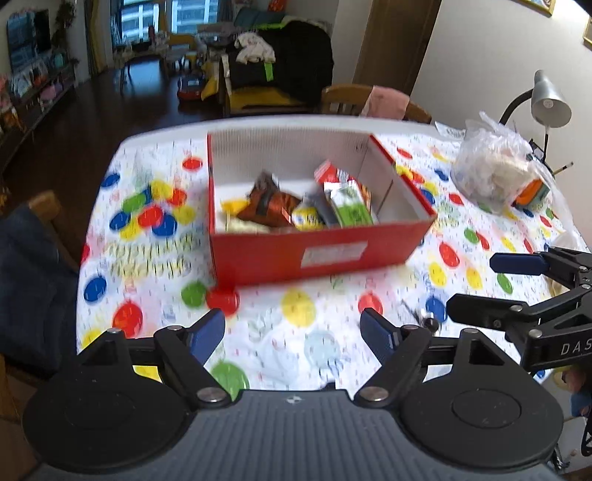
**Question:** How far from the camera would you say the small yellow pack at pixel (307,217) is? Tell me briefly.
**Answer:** The small yellow pack at pixel (307,217) has a depth from the camera of 16.6 inches.

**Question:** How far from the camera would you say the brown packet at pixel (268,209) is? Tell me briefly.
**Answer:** The brown packet at pixel (268,209) has a depth from the camera of 14.3 inches.

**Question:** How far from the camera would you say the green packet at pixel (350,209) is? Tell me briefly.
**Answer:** The green packet at pixel (350,209) has a depth from the camera of 15.1 inches.

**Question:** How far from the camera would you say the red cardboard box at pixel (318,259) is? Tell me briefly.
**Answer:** The red cardboard box at pixel (318,259) has a depth from the camera of 12.9 inches.

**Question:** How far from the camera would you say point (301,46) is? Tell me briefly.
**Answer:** Point (301,46) has a depth from the camera of 63.7 inches.

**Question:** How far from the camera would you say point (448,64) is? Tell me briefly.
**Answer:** Point (448,64) has a depth from the camera of 37.2 inches.

